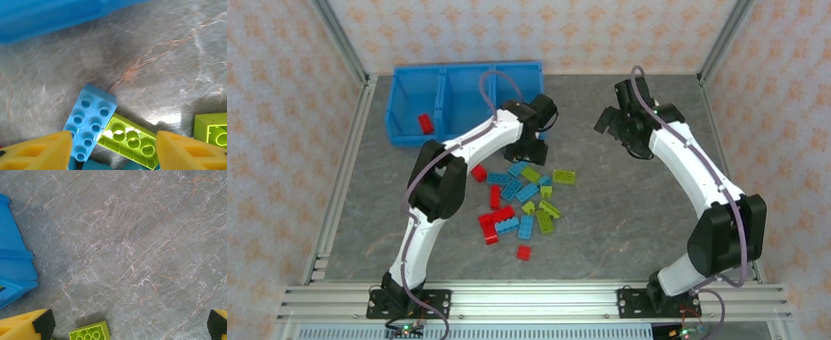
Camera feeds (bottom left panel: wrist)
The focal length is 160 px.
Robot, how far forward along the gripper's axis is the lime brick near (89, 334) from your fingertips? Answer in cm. About 10.8 centimetres, forward only.
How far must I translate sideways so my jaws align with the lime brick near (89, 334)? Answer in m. 0.068 metres to the left, more or less.
